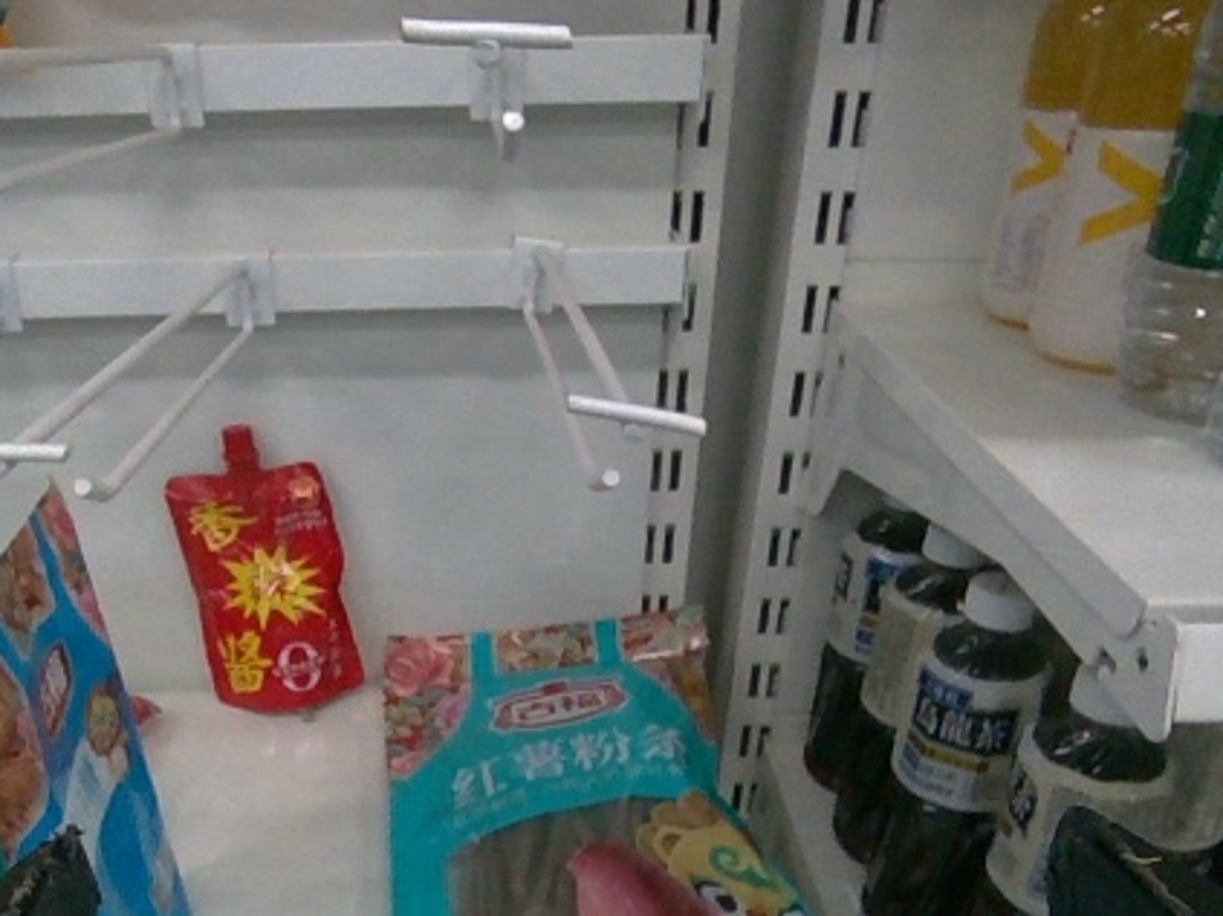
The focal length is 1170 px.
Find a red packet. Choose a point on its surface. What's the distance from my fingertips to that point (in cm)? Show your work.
Where the fingertips would meet: pixel (559, 891), depth: about 10.0 cm
Red packet: pixel (255, 527), depth: about 67.9 cm
Ahead = object depth - fingertip depth = 67.9 - 10.0 = 57.9 cm
Right of the fingertips: about -12.7 cm
Down from the fingertips: about -8.2 cm
Total distance = sqrt(ahead^2 + right^2 + down^2) = sqrt(57.9^2 + (-12.7)^2 + (-8.2)^2) = 59.8 cm
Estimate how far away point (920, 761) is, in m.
0.565
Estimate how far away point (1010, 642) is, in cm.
53.1
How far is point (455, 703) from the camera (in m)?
0.685
